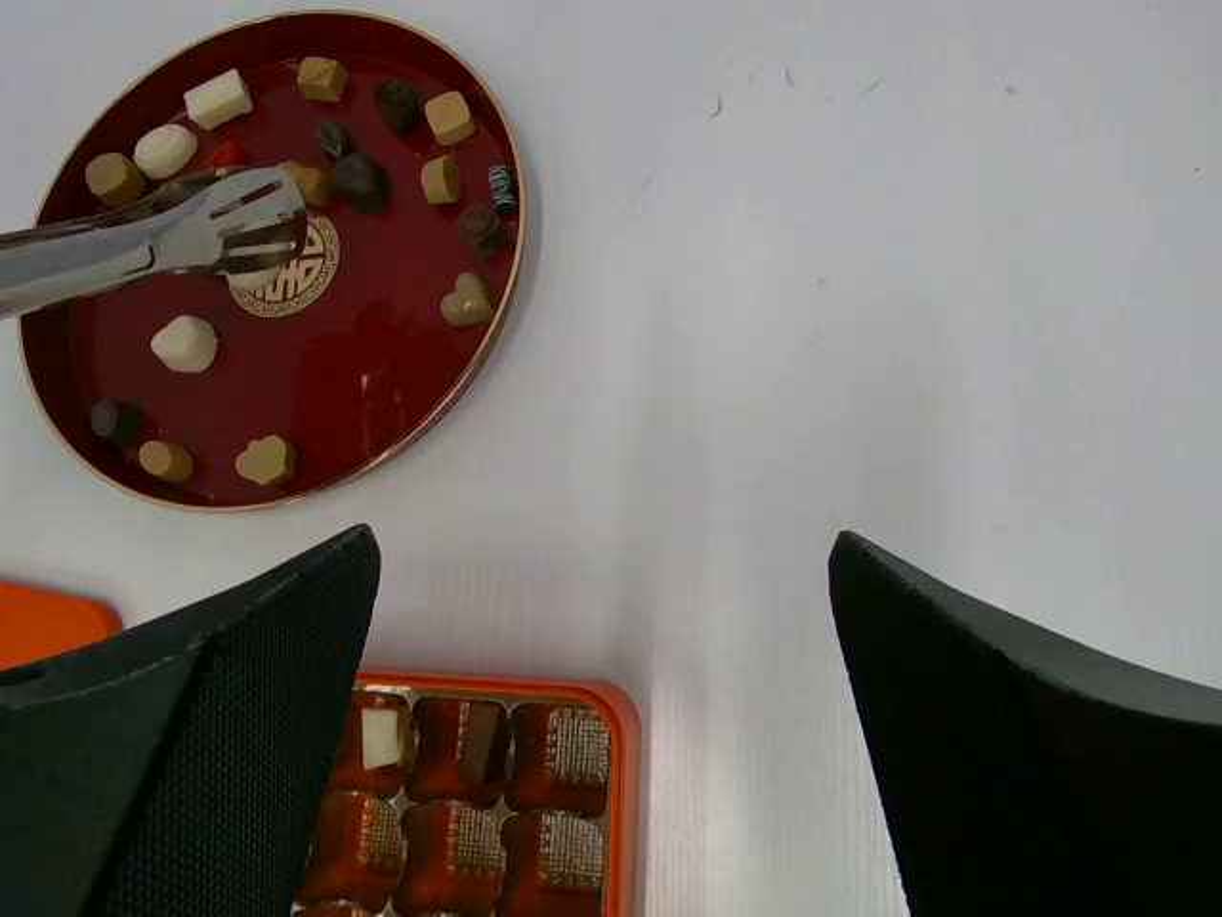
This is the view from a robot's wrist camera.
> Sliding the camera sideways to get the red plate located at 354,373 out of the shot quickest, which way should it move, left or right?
Right
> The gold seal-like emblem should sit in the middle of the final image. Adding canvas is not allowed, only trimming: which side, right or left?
Right
